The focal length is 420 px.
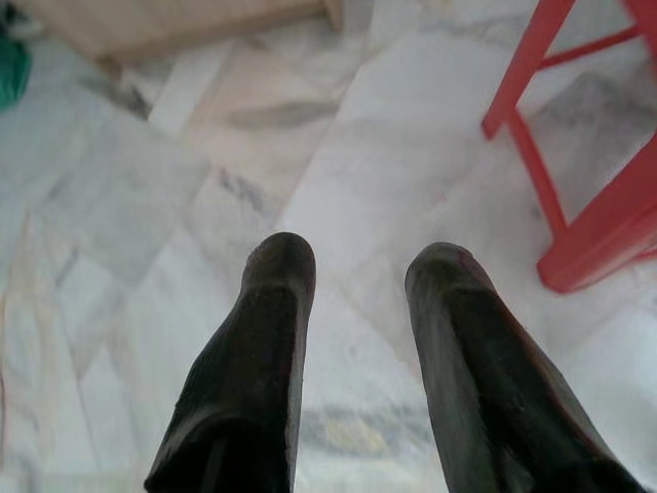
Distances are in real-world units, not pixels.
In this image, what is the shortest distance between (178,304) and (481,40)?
2.646ft

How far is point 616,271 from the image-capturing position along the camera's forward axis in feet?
2.155

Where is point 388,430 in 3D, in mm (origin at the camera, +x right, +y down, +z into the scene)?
(91, 302, 696)

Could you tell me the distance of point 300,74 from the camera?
35.11 inches

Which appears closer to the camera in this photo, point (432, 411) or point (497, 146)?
point (432, 411)

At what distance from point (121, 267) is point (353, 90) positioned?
2.048 feet

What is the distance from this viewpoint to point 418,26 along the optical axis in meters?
0.855

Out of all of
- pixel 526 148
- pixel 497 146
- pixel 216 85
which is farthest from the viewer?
pixel 216 85

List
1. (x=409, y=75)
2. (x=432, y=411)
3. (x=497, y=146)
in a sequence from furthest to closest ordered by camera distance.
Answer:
(x=409, y=75)
(x=497, y=146)
(x=432, y=411)

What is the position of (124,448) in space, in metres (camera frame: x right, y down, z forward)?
(-0.415, 0.393, 0.824)

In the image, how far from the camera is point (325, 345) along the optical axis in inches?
29.63

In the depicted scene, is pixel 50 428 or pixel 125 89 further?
pixel 125 89

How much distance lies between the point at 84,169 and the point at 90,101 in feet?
0.612

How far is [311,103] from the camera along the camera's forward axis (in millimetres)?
871

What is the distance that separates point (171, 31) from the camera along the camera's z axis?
870mm

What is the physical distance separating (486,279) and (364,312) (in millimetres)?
671

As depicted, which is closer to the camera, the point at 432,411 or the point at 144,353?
the point at 432,411

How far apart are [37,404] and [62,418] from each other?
0.074 meters

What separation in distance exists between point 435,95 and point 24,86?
107.3 centimetres

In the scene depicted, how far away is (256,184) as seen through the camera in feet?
2.831

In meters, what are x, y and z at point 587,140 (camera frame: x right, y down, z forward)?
(0.437, -0.189, 0.715)

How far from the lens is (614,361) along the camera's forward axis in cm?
63.3

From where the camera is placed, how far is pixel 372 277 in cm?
75.7
